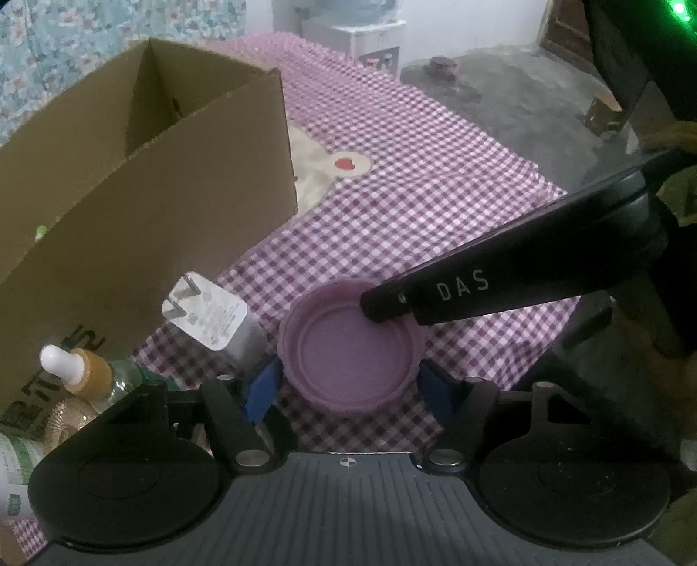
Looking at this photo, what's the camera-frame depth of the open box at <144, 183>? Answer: around 11.5 cm
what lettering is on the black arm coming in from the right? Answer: It has "DAS" printed on it in light letters.
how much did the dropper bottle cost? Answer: Can't tell the bottle's price from the photo.
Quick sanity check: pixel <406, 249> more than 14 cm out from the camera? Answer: yes
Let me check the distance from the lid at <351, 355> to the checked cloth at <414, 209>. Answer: around 12.5 cm
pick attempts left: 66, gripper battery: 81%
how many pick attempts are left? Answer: There are 66 pick attempts left.
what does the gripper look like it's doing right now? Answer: It looks to be lining up to grasp the round purple dish between its jaws.
